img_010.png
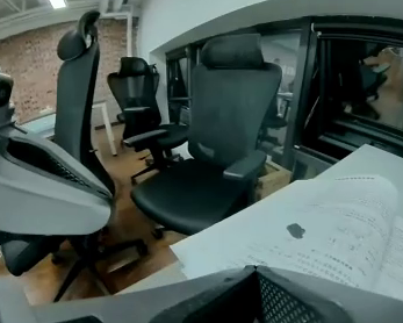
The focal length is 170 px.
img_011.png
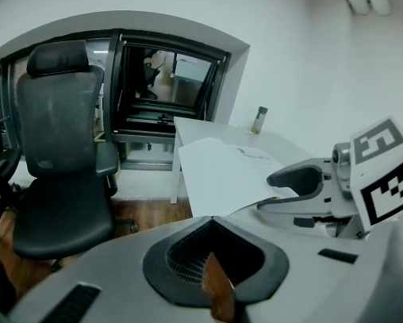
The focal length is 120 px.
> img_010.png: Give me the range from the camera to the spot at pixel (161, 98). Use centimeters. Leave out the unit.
304.0
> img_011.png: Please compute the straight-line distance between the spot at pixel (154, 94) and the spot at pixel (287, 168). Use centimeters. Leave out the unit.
170.4
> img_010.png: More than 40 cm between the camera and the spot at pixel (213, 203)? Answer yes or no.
Yes
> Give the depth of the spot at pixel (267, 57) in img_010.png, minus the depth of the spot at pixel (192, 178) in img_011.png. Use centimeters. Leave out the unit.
100.5
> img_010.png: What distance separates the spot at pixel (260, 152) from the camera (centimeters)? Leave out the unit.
66.2
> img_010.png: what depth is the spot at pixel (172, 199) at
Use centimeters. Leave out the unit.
78.4
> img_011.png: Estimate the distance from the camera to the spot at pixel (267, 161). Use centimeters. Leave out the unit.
35.1
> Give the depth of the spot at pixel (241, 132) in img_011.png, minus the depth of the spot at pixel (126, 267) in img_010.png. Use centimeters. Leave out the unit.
-30.6
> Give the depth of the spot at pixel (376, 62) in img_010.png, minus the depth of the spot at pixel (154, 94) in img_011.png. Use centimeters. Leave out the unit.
-58.9
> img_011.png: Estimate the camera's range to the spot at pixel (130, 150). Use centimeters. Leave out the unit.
135.4
